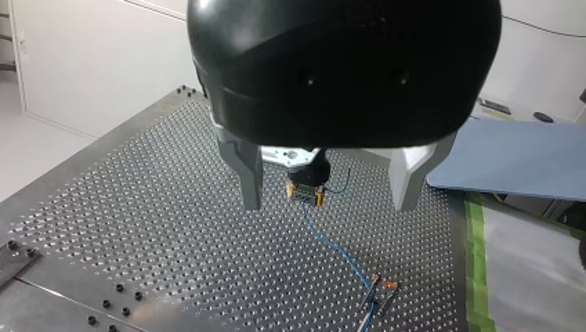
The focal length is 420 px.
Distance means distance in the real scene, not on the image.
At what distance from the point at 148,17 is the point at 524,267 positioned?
152.1 cm

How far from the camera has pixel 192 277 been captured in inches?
25.64

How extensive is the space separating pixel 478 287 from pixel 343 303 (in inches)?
11.56

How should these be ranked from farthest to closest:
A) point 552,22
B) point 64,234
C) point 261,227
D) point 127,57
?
point 127,57
point 552,22
point 261,227
point 64,234

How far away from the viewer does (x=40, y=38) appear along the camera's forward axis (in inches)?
71.33

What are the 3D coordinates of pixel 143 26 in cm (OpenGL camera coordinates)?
(-60.7, 59.7, -165.5)

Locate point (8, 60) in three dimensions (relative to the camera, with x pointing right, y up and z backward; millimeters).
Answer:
(-1522, 627, -2211)

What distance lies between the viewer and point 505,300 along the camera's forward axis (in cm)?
79.1

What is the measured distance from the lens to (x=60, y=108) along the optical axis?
6.517ft

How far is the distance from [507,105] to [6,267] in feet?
5.255

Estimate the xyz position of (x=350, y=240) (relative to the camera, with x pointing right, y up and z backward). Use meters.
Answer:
(0.102, -0.119, -0.817)

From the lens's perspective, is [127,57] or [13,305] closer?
[13,305]

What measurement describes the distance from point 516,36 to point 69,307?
1.531 m

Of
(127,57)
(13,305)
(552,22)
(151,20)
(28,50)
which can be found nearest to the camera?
(13,305)

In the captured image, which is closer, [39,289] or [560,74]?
[39,289]

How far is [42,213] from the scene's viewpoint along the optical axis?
0.678 metres

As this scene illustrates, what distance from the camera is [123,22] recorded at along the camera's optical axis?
1667 millimetres

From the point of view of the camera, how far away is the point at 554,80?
58.84 inches

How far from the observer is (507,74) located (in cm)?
152.4

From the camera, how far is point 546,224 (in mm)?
1064

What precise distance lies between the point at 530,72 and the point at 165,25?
136.1 cm

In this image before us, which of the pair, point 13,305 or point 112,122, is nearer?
point 13,305

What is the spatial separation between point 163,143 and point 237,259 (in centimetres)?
36.3
